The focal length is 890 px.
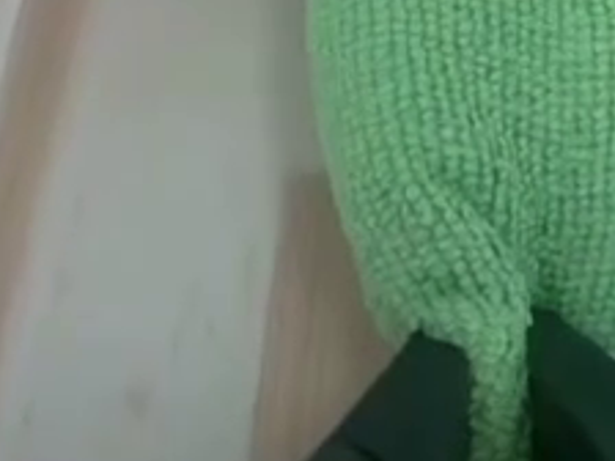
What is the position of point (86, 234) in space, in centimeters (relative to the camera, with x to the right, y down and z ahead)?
(-2.8, 0.0, 11.5)

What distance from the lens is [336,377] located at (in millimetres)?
108

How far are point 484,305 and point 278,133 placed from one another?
37mm

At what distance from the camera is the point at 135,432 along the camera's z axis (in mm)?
108

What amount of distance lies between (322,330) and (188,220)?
0.02m

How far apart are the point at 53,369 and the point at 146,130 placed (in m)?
0.03

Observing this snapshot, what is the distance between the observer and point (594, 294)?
9.9 cm

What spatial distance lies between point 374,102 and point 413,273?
0.069 feet

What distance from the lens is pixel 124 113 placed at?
11.9 cm

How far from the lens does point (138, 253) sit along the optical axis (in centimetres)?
11.4

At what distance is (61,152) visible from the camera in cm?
11.8

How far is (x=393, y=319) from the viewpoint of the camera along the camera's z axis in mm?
100

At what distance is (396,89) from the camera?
0.346 ft

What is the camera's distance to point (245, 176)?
4.56 inches

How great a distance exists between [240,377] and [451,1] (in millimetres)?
53

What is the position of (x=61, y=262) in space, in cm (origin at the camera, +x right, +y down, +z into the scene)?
(-3.0, 0.4, 11.4)

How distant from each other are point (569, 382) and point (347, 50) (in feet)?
0.16

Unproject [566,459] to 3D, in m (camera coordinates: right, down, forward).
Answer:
(0.025, 0.022, 0.083)
